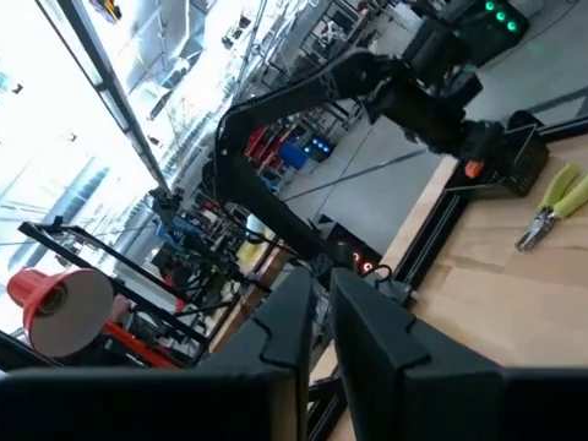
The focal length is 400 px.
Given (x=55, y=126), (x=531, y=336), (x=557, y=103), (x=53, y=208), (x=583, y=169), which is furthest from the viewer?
(x=53, y=208)

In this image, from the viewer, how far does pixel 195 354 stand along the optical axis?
206.5cm

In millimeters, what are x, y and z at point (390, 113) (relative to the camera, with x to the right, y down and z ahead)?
(134, -150, 556)

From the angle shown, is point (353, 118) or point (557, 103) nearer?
point (557, 103)

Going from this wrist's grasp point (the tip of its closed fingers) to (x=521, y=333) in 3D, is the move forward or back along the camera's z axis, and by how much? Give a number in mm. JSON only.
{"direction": "forward", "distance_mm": 357}

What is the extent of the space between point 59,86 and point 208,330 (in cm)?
244.3

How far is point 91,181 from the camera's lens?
4.522m

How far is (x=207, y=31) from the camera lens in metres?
4.904

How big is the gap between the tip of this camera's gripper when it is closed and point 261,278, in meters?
1.799

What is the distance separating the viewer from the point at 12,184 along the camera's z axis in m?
3.610

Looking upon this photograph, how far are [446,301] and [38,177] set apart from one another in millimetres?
4370

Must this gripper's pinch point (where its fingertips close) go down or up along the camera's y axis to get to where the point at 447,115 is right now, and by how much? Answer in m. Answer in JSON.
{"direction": "up", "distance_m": 0.166}

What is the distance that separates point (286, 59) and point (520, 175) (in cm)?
505.5

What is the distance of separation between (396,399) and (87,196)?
16.600ft

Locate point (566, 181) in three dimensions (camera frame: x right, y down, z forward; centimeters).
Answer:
(36.6, -5.2, 53.6)

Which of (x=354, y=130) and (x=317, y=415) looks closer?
(x=317, y=415)

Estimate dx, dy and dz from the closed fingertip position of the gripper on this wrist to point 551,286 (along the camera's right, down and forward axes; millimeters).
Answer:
(294, 59, 360)

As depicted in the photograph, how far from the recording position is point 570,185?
538 millimetres

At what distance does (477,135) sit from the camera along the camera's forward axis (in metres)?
0.550

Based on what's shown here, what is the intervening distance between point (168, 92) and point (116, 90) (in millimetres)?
1953

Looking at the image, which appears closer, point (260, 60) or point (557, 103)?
point (557, 103)

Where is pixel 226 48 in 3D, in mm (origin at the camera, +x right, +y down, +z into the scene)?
(-869, -2192, 5019)

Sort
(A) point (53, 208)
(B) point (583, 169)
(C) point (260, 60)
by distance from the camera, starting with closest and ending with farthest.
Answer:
(B) point (583, 169), (A) point (53, 208), (C) point (260, 60)

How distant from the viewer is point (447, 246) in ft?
2.325

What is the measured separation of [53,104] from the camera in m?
3.300

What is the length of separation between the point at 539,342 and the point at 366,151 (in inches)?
168.35

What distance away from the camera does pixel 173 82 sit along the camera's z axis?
190.44 inches
